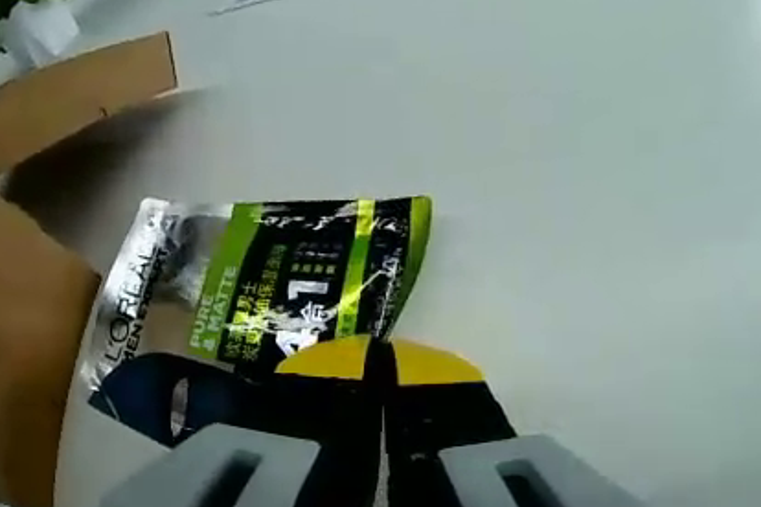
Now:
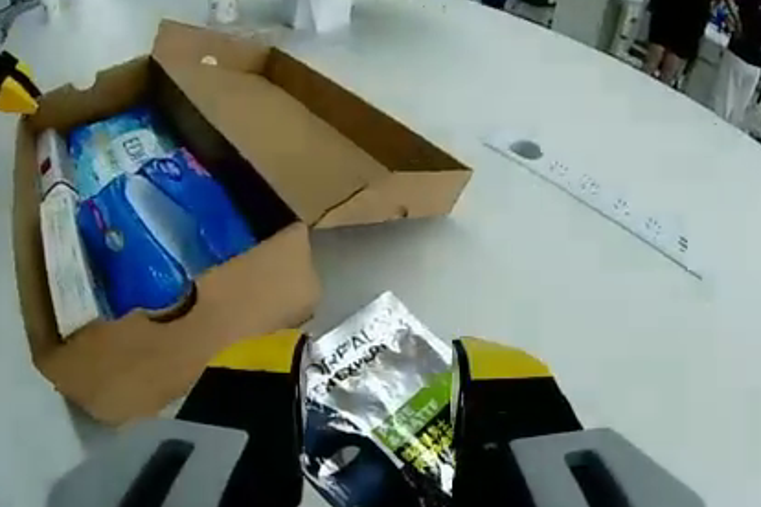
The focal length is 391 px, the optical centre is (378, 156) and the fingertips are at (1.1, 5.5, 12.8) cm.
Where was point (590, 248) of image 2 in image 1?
[355, 13]
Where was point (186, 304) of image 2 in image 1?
out of view
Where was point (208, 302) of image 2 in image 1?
out of view
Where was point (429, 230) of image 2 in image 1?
[175, 117]
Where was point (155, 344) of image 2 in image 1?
out of view
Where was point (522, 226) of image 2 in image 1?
[268, 45]
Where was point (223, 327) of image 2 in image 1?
out of view
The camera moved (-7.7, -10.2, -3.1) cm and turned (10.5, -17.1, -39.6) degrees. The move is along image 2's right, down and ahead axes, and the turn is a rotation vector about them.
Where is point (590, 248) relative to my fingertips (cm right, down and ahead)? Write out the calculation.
In image 1: (355, 13)
Lens distortion: too large to triangulate
Depth by eye ~ 30.6 cm
Right of the camera ~ 19.0 cm
Down from the camera ~ 8.3 cm
Offset = (right, down, depth) - fingertips = (19.0, 8.3, 30.6) - (1.1, 5.5, 12.8) = (17.9, 2.8, 17.8) cm
Between the fingers? no
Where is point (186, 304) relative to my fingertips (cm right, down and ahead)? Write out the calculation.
In image 1: out of view, so can't triangulate
Depth by eye ~ 15.1 cm
Right of the camera ~ -8.6 cm
Down from the camera ~ 6.6 cm
Offset = (right, down, depth) - fingertips = (-8.6, 6.6, 15.1) - (1.1, 5.5, 12.8) = (-9.7, 1.1, 2.3) cm
Between the fingers? no
